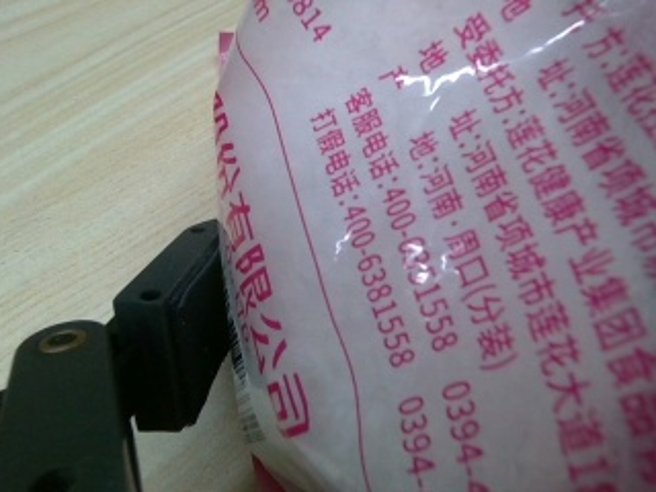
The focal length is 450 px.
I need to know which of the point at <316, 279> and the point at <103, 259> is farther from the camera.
The point at <103, 259>, I'd say.
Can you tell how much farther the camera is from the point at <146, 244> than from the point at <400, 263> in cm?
Looks like 5.9 centimetres.
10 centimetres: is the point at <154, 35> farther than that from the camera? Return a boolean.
true
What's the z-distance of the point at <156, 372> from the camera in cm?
It's about 7.4 centimetres away.
